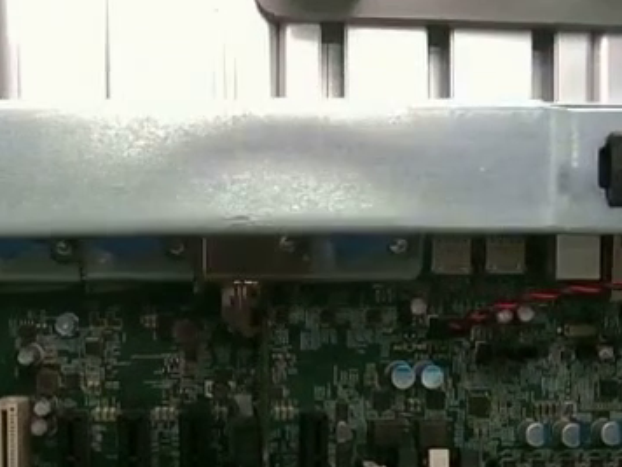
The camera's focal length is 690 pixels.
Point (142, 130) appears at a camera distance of 3 in.
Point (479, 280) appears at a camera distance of 9 in.
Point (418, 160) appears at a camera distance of 3 in.
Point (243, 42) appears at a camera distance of 10 in.
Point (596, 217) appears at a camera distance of 4 in.
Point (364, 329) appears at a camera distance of 9 in.
